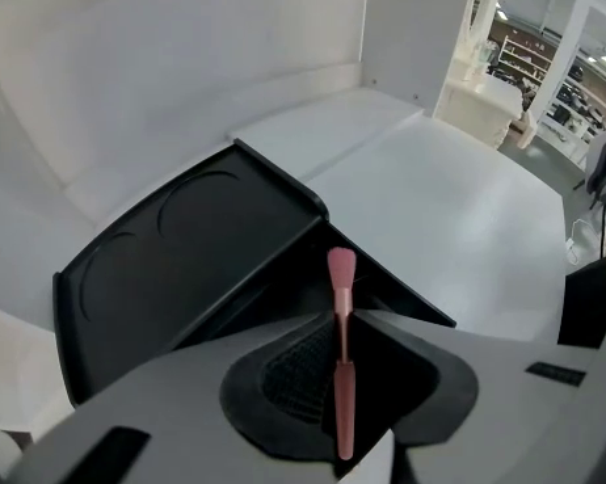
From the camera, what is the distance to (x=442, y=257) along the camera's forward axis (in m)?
0.19

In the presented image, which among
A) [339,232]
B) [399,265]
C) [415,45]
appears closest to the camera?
[339,232]

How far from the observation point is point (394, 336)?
0.244 ft

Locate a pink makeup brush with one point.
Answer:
(343, 363)

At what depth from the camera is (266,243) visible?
0.14 metres

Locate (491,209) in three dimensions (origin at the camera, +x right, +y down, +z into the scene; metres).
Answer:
(0.275, -0.042, 0.208)

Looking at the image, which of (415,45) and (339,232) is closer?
(339,232)

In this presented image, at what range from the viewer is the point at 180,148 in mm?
306

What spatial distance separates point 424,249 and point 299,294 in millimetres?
143

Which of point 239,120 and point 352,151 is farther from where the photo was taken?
point 239,120

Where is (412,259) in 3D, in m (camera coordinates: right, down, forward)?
(0.116, 0.021, 0.191)

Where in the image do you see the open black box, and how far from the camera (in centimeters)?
(177, 261), 14.1 centimeters

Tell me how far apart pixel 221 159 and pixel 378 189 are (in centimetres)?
19.4

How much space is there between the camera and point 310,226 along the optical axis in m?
0.14

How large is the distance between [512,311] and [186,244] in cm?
32.3

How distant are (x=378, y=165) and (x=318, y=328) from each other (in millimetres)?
257

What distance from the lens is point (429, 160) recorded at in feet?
0.88

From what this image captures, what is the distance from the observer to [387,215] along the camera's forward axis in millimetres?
221

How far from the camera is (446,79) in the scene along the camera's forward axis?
10.61 inches
